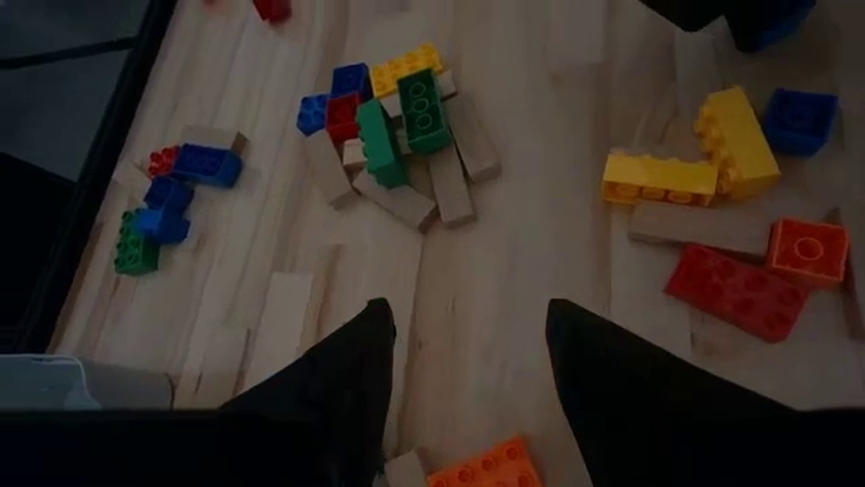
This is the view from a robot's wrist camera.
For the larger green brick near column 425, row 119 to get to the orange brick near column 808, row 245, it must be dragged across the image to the right.
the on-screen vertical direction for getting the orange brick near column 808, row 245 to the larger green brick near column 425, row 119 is up
